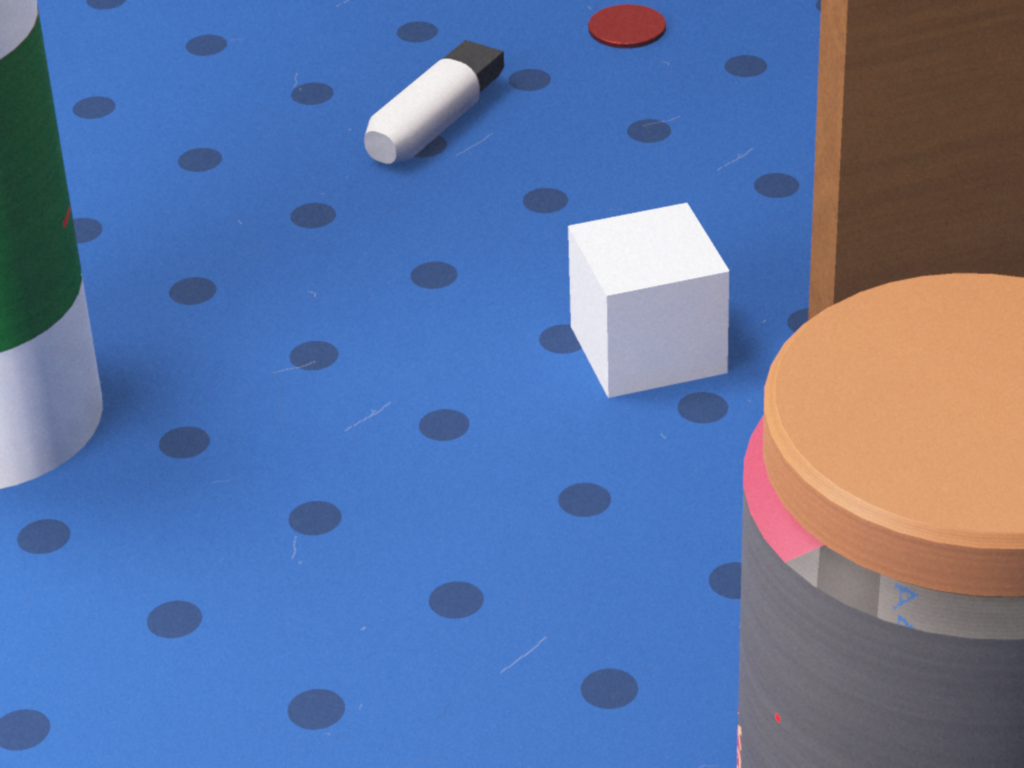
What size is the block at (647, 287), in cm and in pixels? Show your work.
Real size ~ 4.5 cm
Opposite edges: (633, 213), (666, 385)
Size in the image = sqrt((666 - 633)**2 + (385 - 213)**2) = 175 px
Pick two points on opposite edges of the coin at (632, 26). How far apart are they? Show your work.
Real size ~ 2.4 cm
Opposite edges: (588, 26), (665, 26)
Size in the image = 665 - 588 = 77 px
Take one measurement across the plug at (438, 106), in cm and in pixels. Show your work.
Real size ~ 1.6 cm
Opposite edges: (417, 80), (452, 122)
Size in the image = sqrt((452 - 417)**2 + (122 - 80)**2) = 55 px
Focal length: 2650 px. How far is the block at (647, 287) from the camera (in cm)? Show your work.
Depth = focal length * real size / size in the image = 2650 * 4.5 / 175 = 68.1 cm
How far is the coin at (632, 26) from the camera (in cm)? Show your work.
Depth = focal length * real size / size in the image = 2650 * 2.4 / 77 = 82.6 cm
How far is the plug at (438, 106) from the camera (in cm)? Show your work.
Depth = focal length * real size / size in the image = 2650 * 1.6 / 55 = 77.1 cm
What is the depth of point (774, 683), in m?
0.505
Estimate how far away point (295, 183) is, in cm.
75.7
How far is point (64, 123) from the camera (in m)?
0.787
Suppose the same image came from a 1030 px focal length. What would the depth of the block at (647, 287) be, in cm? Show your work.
Depth = focal length * real size / size in the image = 1030 * 4.5 / 175 = 26.5 cm
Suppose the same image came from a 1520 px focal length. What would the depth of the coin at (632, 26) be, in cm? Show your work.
Depth = focal length * real size / size in the image = 1520 * 2.4 / 77 = 47.4 cm
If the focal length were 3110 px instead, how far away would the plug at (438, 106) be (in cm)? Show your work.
Depth = focal length * real size / size in the image = 3110 * 1.6 / 55 = 90.5 cm
